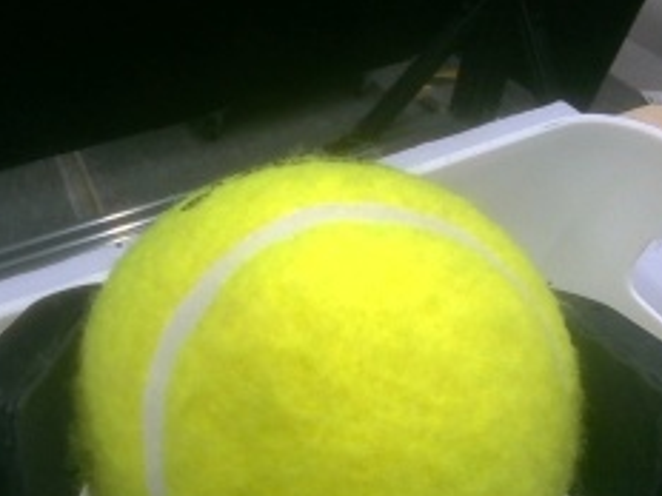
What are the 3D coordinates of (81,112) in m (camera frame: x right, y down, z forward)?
(-0.444, -0.242, 1.070)

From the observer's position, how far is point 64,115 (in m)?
1.055

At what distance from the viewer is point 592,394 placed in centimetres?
8.5

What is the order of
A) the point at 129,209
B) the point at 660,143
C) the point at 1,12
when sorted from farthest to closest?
the point at 129,209, the point at 1,12, the point at 660,143

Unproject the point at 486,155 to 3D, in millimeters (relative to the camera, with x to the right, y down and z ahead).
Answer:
(37, -22, 158)

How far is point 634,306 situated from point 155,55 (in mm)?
1020

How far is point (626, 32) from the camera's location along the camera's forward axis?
1200 mm

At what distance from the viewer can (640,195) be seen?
173 mm

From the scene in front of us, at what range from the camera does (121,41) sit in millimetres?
1009

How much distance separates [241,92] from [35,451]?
3.988ft

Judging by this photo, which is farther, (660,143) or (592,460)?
(660,143)

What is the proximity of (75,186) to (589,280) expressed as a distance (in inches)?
47.34

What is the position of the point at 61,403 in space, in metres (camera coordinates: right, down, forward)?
(-0.031, 0.018, 0.067)

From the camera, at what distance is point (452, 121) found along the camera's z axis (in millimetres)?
1530

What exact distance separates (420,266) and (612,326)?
0.045m

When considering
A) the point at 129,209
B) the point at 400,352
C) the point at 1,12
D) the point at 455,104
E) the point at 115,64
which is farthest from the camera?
the point at 455,104

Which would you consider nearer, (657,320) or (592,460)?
(592,460)

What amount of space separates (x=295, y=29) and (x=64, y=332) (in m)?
1.170

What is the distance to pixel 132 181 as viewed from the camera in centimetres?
125.5

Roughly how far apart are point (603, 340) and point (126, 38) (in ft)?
3.471

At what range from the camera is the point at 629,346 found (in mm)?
83

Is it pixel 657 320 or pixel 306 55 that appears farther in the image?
pixel 306 55

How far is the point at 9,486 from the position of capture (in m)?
0.057
